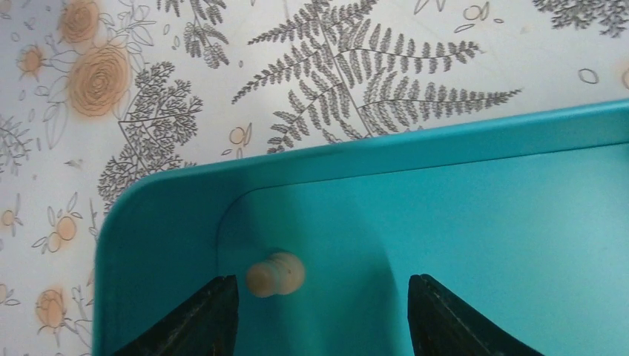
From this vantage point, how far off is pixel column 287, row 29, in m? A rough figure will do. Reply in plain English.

In this image, the depth of pixel column 287, row 29 is roughly 0.14 m.

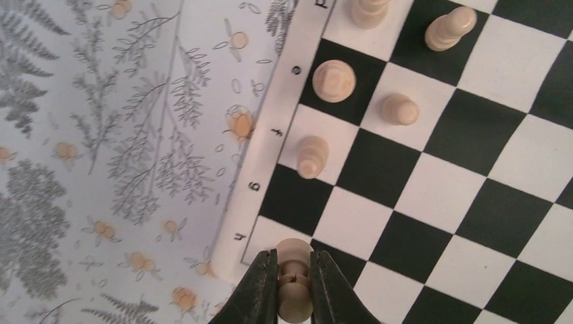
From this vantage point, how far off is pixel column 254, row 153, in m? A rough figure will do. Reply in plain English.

In this image, the depth of pixel column 254, row 153 is roughly 0.18 m.

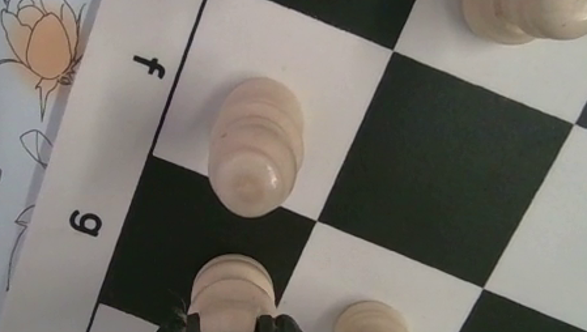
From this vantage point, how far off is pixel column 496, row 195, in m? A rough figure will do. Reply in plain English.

In this image, the depth of pixel column 496, row 195 is roughly 0.12 m.

